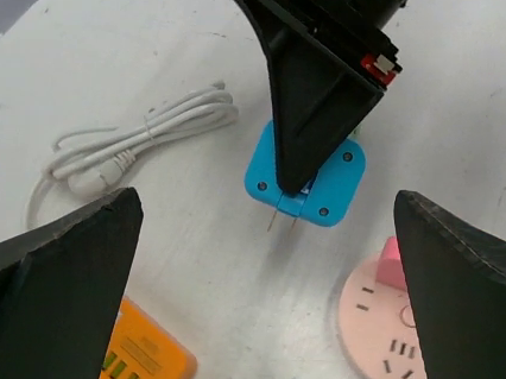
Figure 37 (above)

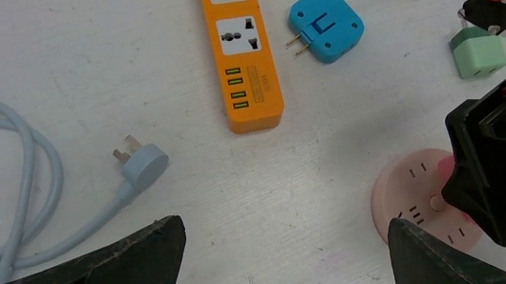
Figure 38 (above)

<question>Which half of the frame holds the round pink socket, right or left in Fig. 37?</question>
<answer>Right</answer>
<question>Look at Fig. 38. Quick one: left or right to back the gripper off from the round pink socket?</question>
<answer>Left</answer>
